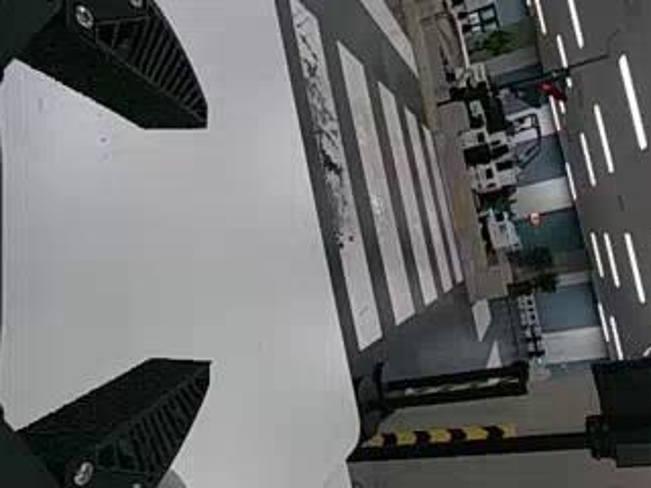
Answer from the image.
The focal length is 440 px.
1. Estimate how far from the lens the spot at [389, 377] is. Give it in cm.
292.4
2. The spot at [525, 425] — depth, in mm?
2276
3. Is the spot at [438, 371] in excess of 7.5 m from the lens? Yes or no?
No
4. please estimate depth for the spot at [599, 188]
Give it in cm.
909.0
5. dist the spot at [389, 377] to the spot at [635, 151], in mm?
5352
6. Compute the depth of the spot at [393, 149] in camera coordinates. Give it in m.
4.232
